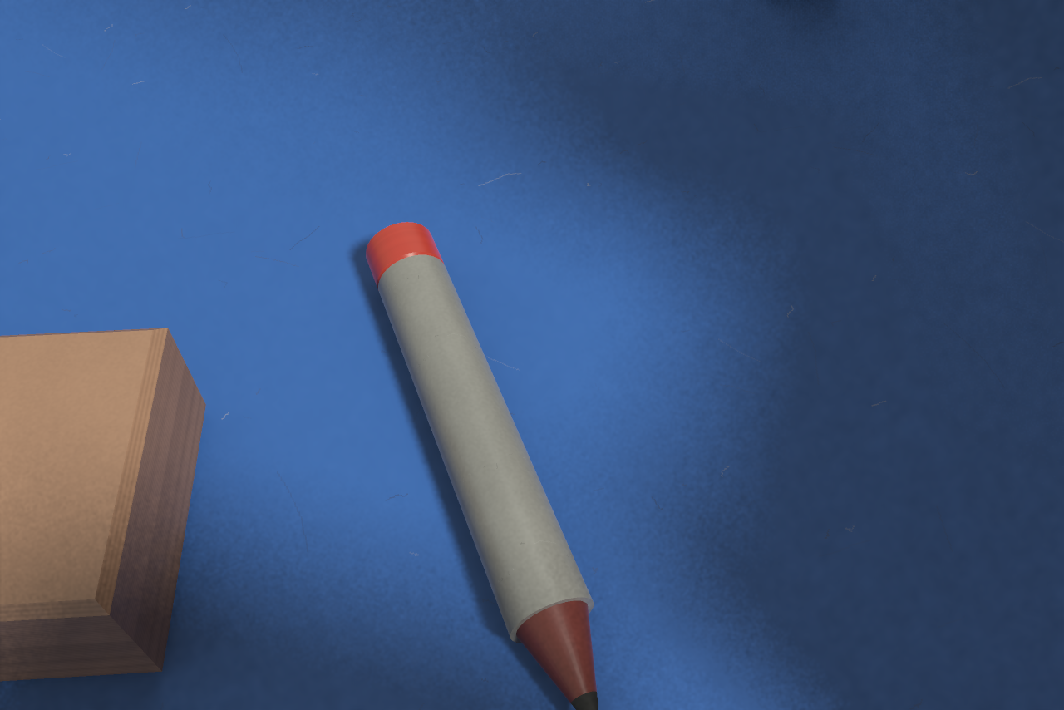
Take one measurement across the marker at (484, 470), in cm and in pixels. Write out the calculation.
Real size ≈ 1.6 cm
Endpoints: (451, 483), (527, 454)
Size in the image = √((527 − 451)² + (483 − 454)²) = 81 px
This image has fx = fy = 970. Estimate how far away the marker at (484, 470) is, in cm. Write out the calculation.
Depth = focal length × real size ÷ size in the image = 970 × 1.6 ÷ 81 = 19.2 cm
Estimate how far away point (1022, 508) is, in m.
0.198
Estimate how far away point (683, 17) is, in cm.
29.6
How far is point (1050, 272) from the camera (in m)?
0.236
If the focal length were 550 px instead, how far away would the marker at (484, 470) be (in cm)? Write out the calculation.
Depth = focal length × real size ÷ size in the image = 550 × 1.6 ÷ 81 = 10.9 cm
